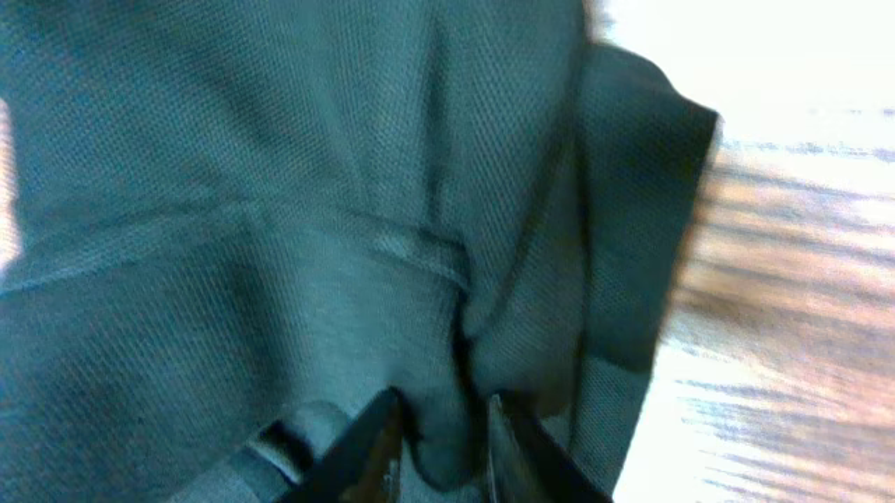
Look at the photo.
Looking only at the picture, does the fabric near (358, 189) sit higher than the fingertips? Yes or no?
yes
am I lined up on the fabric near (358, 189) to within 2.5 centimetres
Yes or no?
no
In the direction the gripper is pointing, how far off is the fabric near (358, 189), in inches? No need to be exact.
1
